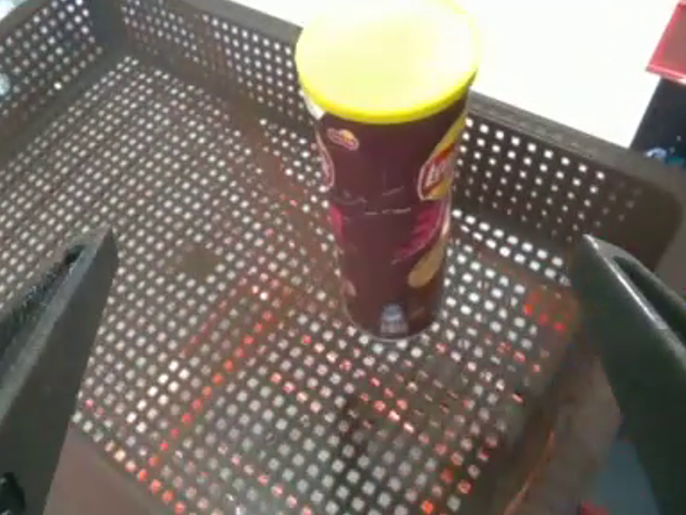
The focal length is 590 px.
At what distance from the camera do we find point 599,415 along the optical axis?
0.288 m

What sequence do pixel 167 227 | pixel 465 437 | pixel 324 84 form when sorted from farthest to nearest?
pixel 167 227 > pixel 465 437 > pixel 324 84

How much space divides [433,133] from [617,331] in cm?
14.5

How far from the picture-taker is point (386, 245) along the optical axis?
0.989ft

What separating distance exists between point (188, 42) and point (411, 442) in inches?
15.16

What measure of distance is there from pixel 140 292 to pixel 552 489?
322 mm

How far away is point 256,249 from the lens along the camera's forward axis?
0.458 m

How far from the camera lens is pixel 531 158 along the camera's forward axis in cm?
39.7

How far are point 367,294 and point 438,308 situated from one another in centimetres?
6.9

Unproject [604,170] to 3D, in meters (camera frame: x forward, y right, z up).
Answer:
(0.374, 0.160, 0.053)

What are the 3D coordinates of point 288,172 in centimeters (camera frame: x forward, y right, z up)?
(48.6, -4.5, 7.0)

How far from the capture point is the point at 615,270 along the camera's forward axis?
0.117m

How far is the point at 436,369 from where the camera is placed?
397mm

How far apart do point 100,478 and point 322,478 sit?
147 millimetres

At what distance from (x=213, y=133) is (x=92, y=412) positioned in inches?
10.06

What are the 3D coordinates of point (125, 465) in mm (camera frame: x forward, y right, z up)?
(375, -145, -139)

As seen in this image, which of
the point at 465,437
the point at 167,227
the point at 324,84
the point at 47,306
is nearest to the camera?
the point at 47,306

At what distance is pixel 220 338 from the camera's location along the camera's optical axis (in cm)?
42.5

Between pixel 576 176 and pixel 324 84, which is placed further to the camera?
pixel 576 176

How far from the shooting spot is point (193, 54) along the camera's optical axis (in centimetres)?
52.3

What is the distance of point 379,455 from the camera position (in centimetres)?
37.2

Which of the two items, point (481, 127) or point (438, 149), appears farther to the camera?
point (481, 127)

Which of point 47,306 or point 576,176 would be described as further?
point 576,176
